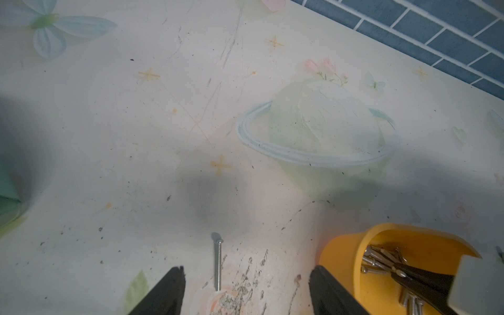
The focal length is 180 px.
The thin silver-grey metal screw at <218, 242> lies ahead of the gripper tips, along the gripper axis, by 6.5 centimeters.
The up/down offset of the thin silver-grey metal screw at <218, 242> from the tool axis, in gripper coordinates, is 5.4 centimeters down.
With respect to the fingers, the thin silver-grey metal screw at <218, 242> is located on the left.
